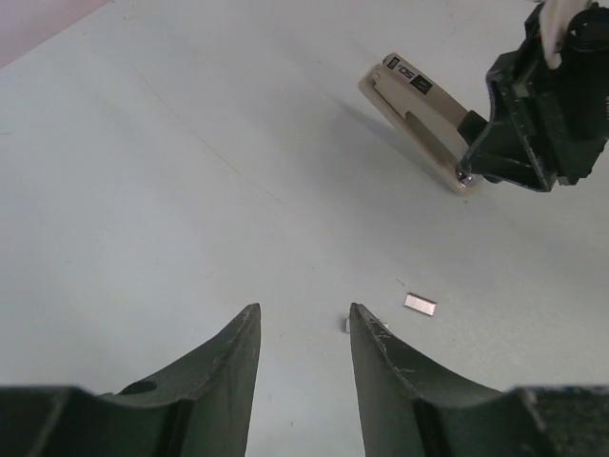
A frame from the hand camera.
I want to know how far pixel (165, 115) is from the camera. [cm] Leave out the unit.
37.1
